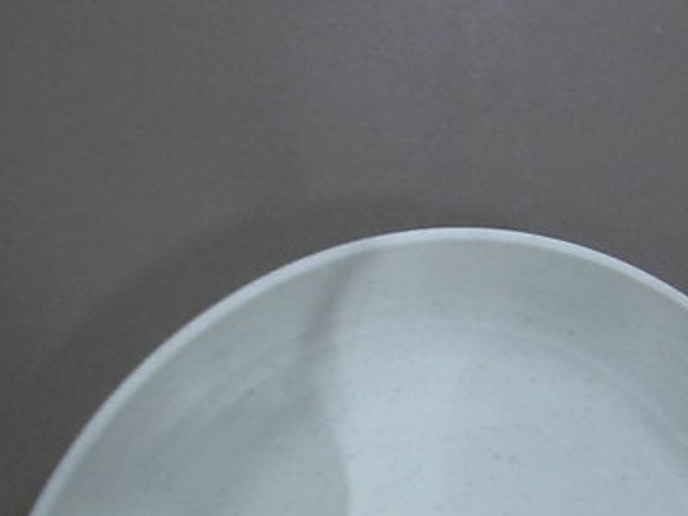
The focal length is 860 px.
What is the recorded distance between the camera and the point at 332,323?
199mm

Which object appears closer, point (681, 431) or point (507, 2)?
point (681, 431)

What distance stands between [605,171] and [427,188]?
5.1 cm

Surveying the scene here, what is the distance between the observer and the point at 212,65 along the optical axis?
0.22 m

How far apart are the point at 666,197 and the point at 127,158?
143mm

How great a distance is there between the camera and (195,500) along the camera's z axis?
189 mm

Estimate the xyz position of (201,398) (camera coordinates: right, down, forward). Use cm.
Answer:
(-3.1, 3.1, 18.8)

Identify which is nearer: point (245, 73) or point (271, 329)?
point (271, 329)

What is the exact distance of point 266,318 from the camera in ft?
0.62

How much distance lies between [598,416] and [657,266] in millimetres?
48

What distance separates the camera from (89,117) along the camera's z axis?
0.21m

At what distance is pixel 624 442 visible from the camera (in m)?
0.21

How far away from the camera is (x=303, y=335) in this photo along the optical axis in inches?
7.73

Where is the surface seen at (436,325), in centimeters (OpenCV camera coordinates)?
(2.2, 1.6, 20.6)

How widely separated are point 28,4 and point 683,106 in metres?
0.18

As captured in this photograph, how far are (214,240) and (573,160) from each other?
9.9 cm

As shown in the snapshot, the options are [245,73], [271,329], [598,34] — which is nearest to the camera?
[271,329]

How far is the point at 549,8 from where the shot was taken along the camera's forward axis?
241 mm

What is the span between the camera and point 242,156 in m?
0.21

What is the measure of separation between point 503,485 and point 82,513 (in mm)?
98

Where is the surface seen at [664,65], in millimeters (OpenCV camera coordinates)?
(90, -54, 245)

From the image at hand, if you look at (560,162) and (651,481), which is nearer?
(651,481)

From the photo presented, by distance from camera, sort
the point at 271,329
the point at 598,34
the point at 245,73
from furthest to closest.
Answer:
1. the point at 598,34
2. the point at 245,73
3. the point at 271,329
